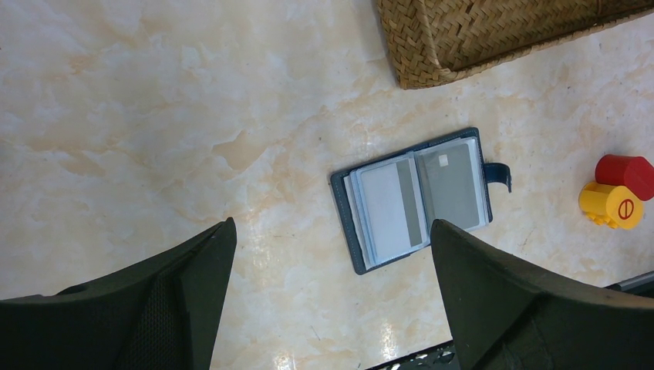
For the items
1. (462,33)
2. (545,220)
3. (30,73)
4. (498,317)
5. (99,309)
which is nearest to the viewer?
(99,309)

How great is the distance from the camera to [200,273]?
10.9 centimetres

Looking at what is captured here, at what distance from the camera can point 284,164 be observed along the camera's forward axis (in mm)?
287

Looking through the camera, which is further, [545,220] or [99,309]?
[545,220]

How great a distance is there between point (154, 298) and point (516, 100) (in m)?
0.37

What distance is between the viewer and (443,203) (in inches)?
12.82

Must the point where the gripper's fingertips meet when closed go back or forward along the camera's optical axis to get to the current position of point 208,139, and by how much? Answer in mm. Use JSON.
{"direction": "forward", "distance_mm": 116}

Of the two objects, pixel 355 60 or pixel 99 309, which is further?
pixel 355 60

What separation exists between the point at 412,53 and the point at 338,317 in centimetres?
25.1

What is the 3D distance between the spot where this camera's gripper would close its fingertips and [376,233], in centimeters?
16.9

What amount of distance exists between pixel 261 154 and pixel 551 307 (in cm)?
24.2

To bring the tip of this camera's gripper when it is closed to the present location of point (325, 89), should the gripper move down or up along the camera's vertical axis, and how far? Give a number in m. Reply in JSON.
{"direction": "up", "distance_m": 0.102}

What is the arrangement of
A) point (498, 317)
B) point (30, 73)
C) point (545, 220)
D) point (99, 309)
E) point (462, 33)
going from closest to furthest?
point (99, 309), point (498, 317), point (30, 73), point (462, 33), point (545, 220)

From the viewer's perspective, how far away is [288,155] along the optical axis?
0.939ft

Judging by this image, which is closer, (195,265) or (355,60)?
(195,265)

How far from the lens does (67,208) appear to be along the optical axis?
24.5cm

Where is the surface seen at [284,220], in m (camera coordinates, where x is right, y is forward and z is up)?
(-0.042, 0.295, -0.031)

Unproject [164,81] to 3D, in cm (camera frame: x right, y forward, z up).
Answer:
(-12.7, 25.0, 7.8)

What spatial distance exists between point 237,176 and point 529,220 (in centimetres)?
32.4

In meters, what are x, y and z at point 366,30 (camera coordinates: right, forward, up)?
(0.030, 0.288, 0.134)

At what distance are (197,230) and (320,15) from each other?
20.5 centimetres

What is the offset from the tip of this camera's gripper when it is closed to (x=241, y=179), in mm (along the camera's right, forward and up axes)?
(-76, 129, 24)

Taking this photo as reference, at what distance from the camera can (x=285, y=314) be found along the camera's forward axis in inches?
12.21

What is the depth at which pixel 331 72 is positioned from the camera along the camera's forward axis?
0.935 feet

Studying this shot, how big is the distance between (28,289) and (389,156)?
30.4cm

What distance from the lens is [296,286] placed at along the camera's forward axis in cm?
30.9

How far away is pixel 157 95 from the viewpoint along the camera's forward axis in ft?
0.82
